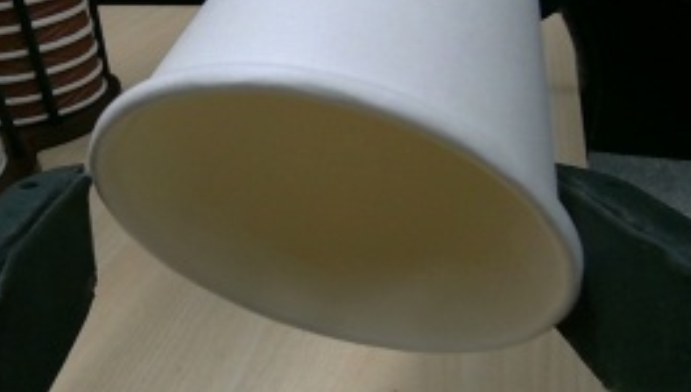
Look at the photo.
Of the surface at (208,335) and the surface at (271,90), which lies nearer to the camera?
Options: the surface at (271,90) | the surface at (208,335)
Answer:
the surface at (271,90)
Of the surface at (369,324) and the surface at (198,114), which lies nearer to the camera?
Options: the surface at (198,114) | the surface at (369,324)
Answer:
the surface at (198,114)
The surface at (198,114) is how far from the surface at (235,190)?
Answer:
0.7 inches
Depth reading at the surface at (235,190)?
Options: 7.0 inches | 0.9 inches | 1.7 inches | 3.5 inches
Answer:
3.5 inches
Any idea how far the surface at (145,135) is from the surface at (369,324)?
Options: 2.0 inches | 1.0 inches
Answer:
2.0 inches
